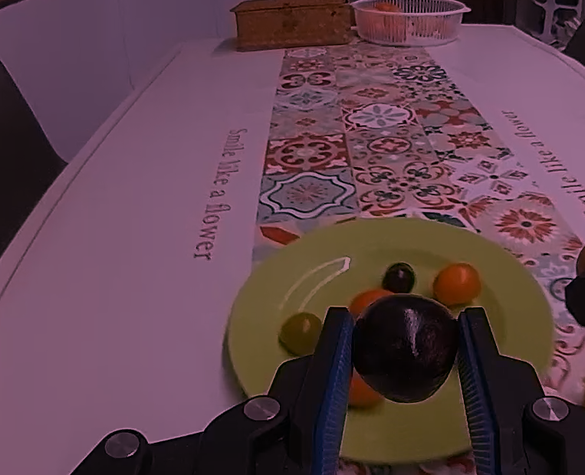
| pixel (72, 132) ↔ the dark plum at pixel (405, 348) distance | 157cm. |
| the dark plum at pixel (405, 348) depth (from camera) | 11cm. |
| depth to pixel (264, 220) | 46cm. |
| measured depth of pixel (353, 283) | 36cm. |
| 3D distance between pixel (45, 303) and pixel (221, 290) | 18cm. |
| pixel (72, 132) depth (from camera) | 143cm. |
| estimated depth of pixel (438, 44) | 91cm. |
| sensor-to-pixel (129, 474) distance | 7cm. |
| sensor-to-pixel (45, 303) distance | 39cm. |
